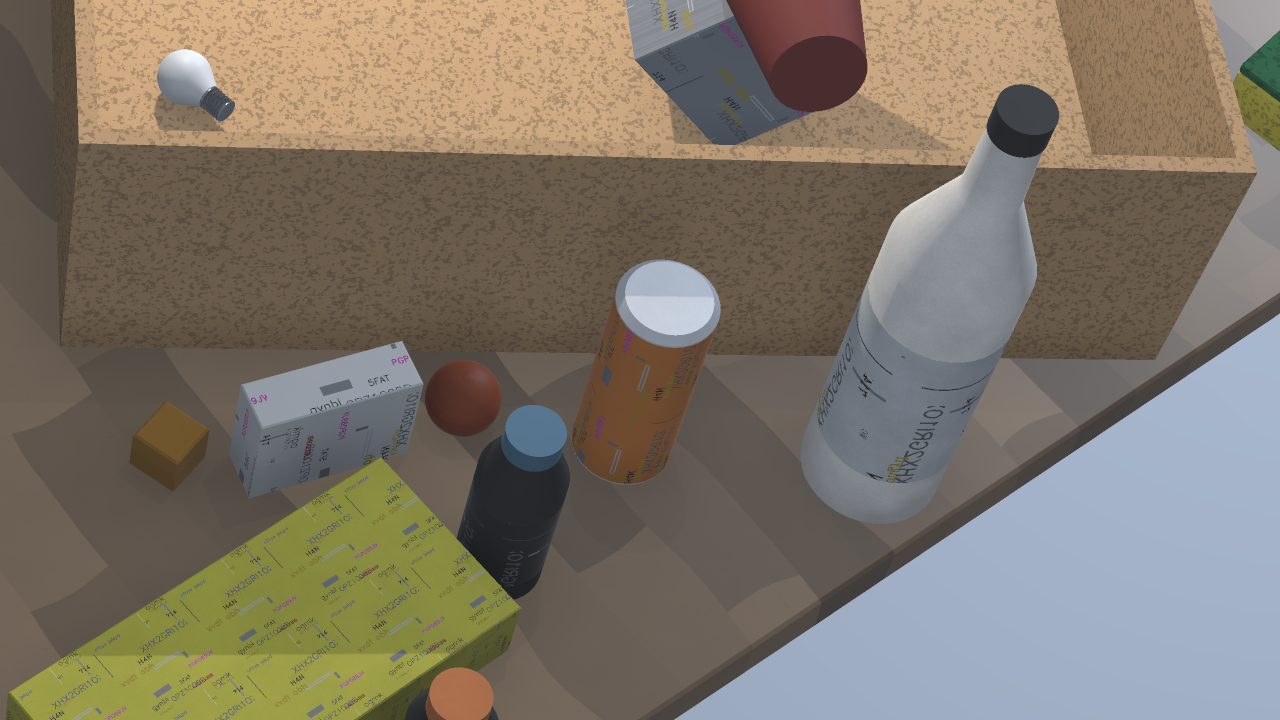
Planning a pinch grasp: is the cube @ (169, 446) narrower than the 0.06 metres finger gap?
yes
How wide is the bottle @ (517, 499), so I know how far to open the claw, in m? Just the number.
0.04
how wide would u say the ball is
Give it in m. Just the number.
0.04
